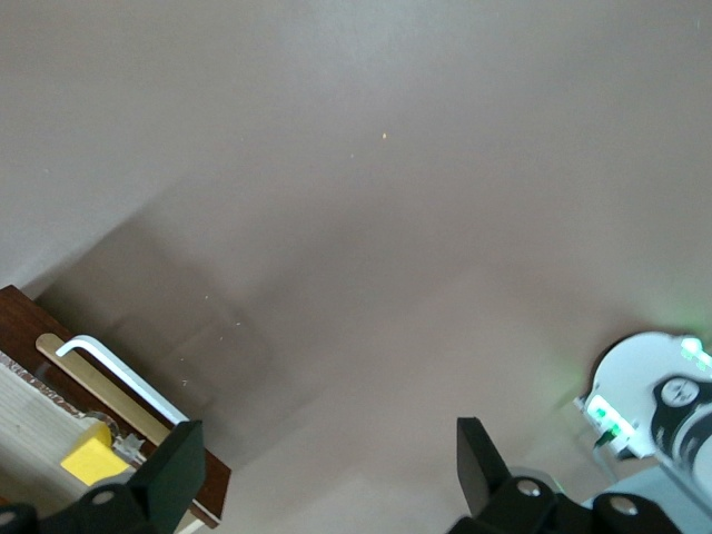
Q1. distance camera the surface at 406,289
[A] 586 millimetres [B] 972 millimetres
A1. A

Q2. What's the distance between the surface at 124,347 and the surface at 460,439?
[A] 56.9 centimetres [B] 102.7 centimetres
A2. A

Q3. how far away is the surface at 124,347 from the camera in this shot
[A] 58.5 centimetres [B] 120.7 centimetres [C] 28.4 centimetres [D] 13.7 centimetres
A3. A

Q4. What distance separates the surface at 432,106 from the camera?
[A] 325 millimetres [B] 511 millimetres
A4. B

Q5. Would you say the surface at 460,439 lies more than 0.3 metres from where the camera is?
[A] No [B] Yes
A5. A

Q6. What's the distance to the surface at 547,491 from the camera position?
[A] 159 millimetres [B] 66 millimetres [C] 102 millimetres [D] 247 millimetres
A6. C

